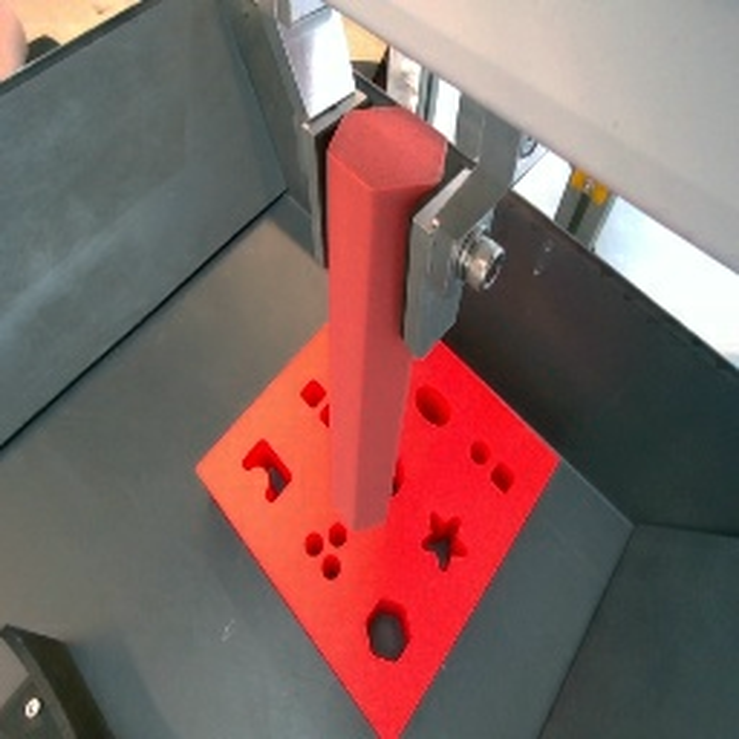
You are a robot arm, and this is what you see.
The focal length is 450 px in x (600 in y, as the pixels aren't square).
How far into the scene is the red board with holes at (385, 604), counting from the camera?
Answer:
36.6 centimeters
